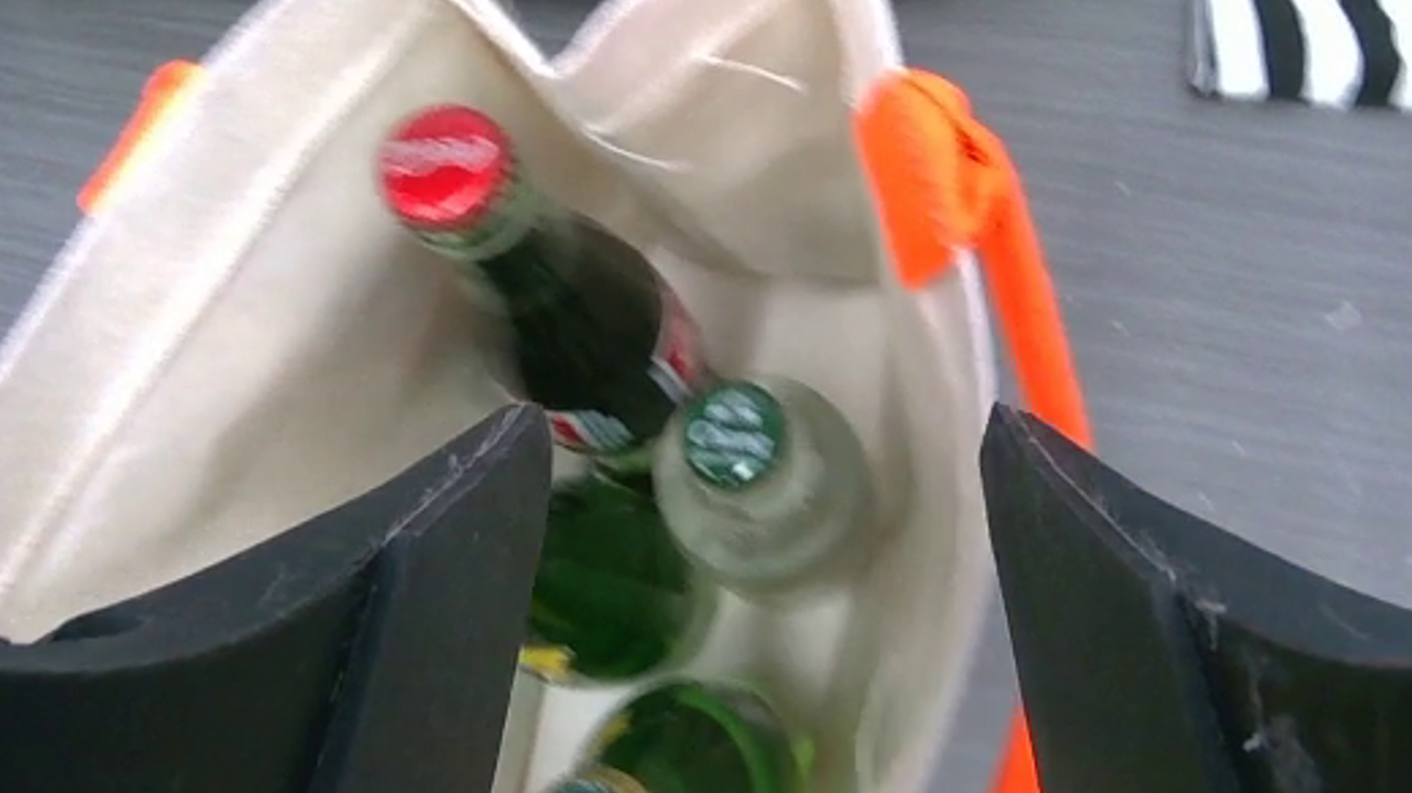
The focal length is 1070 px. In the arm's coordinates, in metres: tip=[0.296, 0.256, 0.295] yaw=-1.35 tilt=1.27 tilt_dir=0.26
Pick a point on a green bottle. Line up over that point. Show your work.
Green bottle: at (620, 606)
Going straight down, the gripper lands at: (857, 629)
Error right in the image ≈ -0.066 m
Error up in the image ≈ -0.002 m
Image right, in the arm's axes = (cos(yaw), sin(yaw)) = (cos(-1.35), sin(-1.35)) = (0.219, -0.976)
Image up, in the arm's axes = (-sin(yaw), cos(yaw)) = (0.976, 0.219)
Move = error right × image right + error up × image up = -0.066 × (0.219, -0.976) + (-0.002) × (0.976, 0.219) = (-0.016, 0.064) m
Goal = tip + move = (0.296, 0.256) + (-0.016, 0.064) = (0.280, 0.320) m
Distance to move = √((-0.016)² + 0.064²) = 0.066 m
Lined up before the move (within 0.02 m)? 0.066 ≥ 0.02, so no
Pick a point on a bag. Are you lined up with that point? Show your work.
Bag: at (240, 348)
Going straight down, the gripper lands at: (857, 629)
Error right in the image ≈ -0.136 m
Error up in the image ≈ 0.047 m
Image right, in the arm's axes = (cos(yaw), sin(yaw)) = (cos(-1.35), sin(-1.35)) = (0.219, -0.976)
Image up, in the arm's axes = (-sin(yaw), cos(yaw)) = (0.976, 0.219)
Move = error right × image right + error up × image up = -0.136 × (0.219, -0.976) + 0.047 × (0.976, 0.219) = (0.016, 0.143) m
Goal = tip + move = (0.296, 0.256) + (0.016, 0.143) = (0.312, 0.399) m
Distance to move = √(0.016² + 0.143²) = 0.144 m
Lined up (within 0.02 m)? 0.144 ≥ 0.02, so no
